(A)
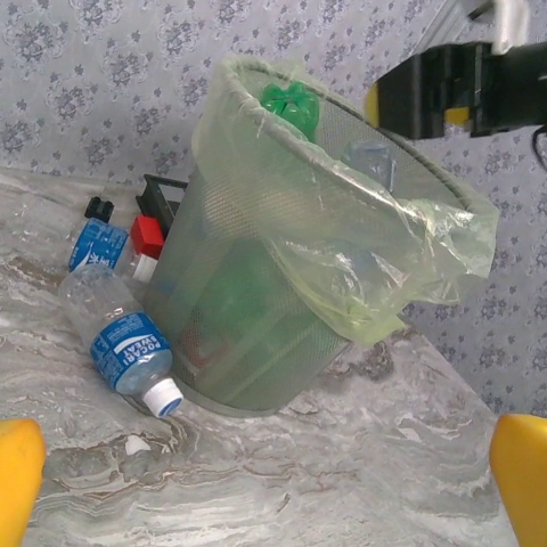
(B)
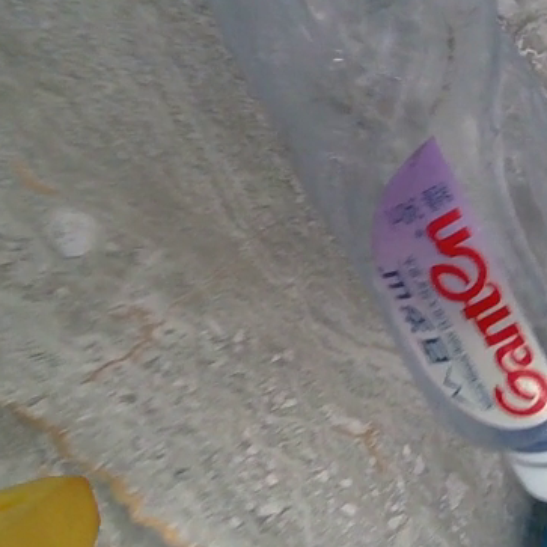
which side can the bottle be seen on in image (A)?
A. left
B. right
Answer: A
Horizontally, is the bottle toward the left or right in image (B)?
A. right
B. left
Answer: A
